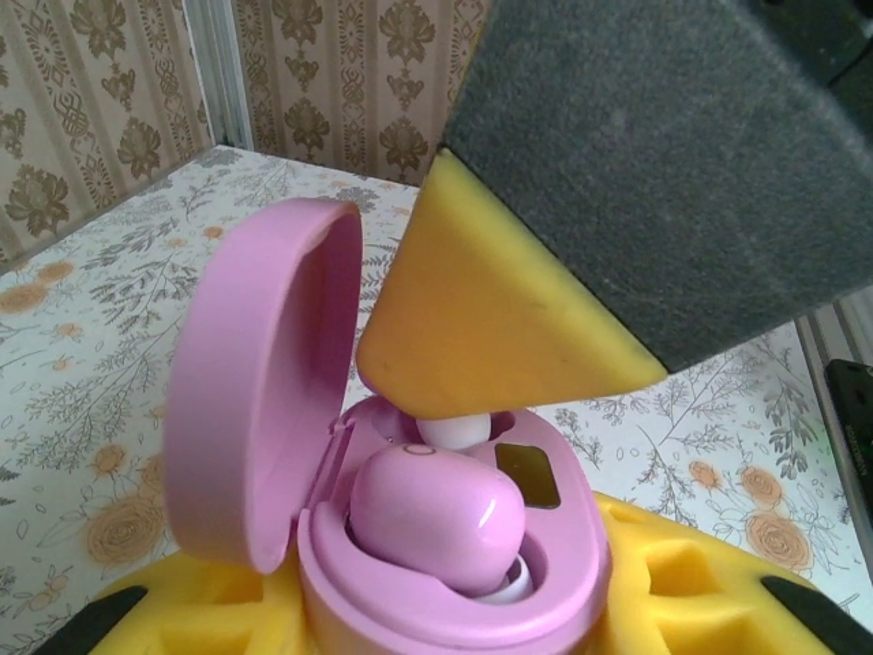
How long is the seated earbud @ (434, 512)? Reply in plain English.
That's around 0.8 inches.
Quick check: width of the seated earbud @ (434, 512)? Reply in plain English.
Maybe 0.5 inches.
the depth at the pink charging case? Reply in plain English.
It's roughly 1.8 inches from the lens.
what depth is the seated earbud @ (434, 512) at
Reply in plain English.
That's 2.2 inches.
